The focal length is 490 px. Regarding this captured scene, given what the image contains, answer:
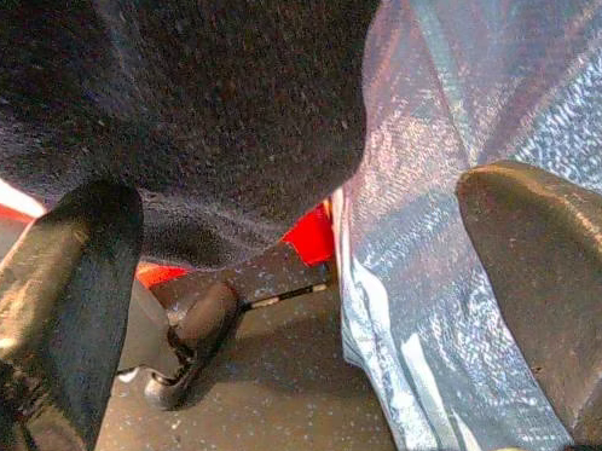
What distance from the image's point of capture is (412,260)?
1.034 feet

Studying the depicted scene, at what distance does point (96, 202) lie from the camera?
0.076 metres

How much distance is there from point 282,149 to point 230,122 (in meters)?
0.012

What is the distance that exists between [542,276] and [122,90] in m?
0.073

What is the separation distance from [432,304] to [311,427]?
36.5 centimetres

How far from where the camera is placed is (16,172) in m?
0.080

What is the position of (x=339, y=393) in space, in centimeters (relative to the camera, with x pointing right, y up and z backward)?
(4.6, -20.6, -60.4)

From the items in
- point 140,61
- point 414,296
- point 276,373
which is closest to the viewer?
point 140,61

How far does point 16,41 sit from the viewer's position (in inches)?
2.76

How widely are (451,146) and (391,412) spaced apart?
0.211 metres

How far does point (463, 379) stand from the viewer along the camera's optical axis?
0.901 ft

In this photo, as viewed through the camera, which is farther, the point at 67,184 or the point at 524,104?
the point at 524,104

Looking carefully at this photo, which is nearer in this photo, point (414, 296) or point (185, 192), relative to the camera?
point (185, 192)

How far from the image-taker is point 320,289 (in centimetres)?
67.9

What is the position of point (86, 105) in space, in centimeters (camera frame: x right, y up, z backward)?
(-3.6, 2.0, -8.0)

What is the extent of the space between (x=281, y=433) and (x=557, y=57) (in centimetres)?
53.7

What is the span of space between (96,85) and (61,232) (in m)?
0.026

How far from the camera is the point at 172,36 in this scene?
0.068 m

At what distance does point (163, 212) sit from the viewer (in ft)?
0.302

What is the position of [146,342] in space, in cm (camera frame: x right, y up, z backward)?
(-18.5, -14.0, -57.6)

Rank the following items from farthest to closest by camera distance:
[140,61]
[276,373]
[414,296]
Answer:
[276,373]
[414,296]
[140,61]

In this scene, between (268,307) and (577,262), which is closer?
(577,262)

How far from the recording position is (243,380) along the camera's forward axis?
0.647m
